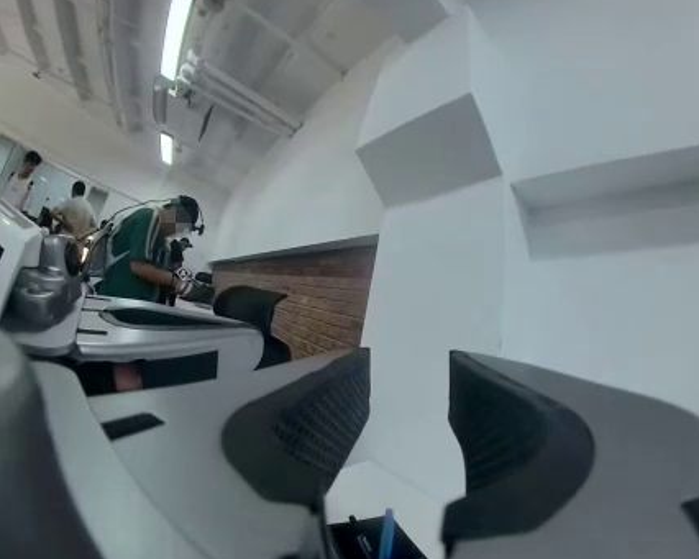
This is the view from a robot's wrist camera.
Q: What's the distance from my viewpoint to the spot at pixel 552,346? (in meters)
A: ~0.448 meters
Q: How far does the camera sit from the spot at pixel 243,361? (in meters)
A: ~0.144 meters
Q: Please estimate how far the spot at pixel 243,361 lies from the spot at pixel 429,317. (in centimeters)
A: ~46.6 centimeters
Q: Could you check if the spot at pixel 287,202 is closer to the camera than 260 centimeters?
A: yes
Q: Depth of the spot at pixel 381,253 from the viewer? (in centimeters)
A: ~73.1 centimeters
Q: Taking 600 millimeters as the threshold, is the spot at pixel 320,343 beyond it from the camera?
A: yes
